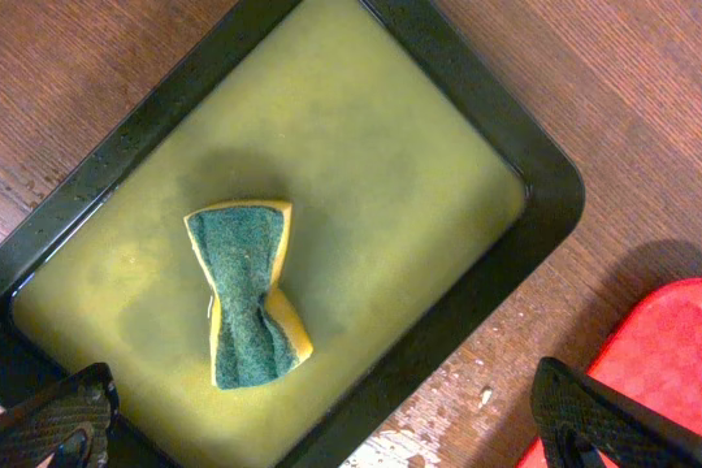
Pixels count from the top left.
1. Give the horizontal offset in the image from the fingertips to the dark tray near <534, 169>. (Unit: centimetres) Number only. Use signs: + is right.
+12
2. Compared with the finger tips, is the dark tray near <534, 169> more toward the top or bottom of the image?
top
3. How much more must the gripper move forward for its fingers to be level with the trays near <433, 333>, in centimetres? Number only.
11
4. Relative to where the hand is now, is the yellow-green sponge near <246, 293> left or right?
left
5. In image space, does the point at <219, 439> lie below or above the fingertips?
below
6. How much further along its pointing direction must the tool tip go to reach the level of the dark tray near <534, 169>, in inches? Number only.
6
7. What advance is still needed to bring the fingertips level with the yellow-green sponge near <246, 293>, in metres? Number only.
0.10
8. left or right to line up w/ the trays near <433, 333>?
right
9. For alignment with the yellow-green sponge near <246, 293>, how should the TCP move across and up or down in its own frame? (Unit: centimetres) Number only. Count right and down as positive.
(-4, +4)
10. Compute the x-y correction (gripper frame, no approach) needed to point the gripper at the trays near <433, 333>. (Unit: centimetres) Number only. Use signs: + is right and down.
(+6, +8)
